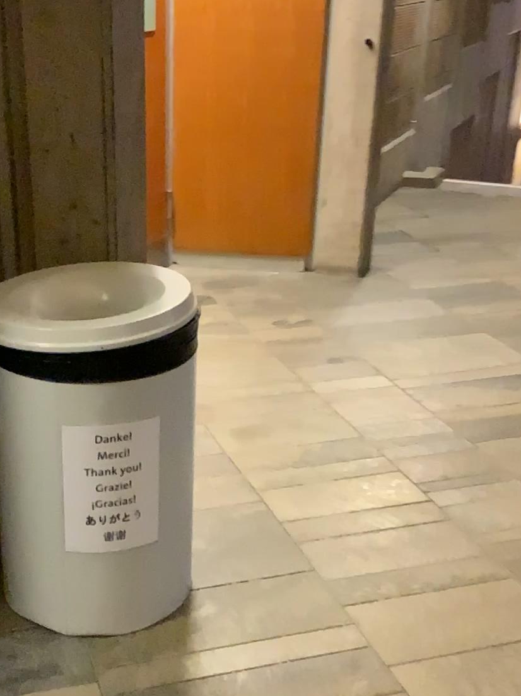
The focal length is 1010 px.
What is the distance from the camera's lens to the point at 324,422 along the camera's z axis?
3266 millimetres

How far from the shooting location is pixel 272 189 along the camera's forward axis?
188 inches

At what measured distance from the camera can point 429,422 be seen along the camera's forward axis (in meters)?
3.28

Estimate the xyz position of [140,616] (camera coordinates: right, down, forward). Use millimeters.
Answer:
(-263, 587, 2163)

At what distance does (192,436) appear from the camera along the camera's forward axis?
3.08 meters

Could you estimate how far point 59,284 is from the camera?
7.30ft

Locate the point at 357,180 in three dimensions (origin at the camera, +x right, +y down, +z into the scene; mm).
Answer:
(434, -748, 4647)

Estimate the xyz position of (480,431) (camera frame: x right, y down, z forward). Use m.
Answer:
(0.69, 0.27, 3.22)

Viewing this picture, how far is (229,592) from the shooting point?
2.34 metres

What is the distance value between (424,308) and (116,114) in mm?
2289

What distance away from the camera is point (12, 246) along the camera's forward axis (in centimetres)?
255

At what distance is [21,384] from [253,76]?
9.77 ft

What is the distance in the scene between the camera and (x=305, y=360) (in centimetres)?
377

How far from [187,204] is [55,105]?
254cm

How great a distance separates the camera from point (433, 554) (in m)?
2.53
